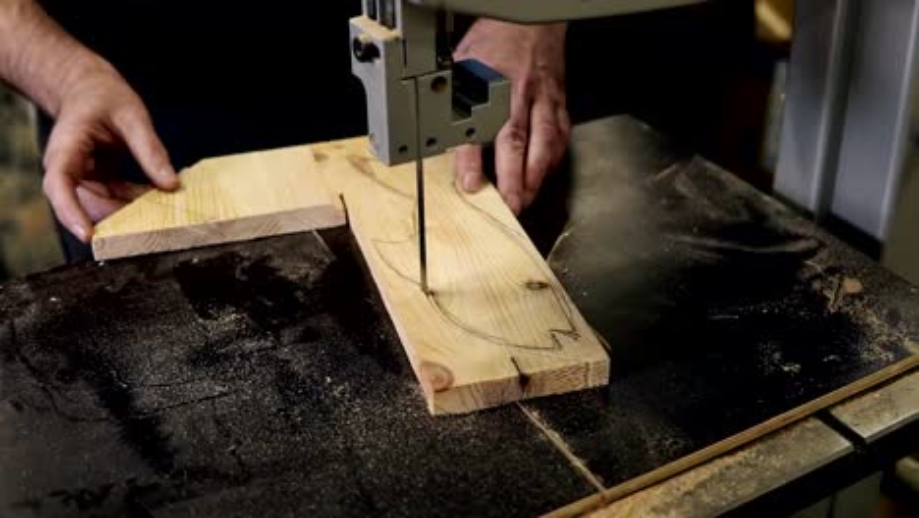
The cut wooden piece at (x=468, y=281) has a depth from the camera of four feet.
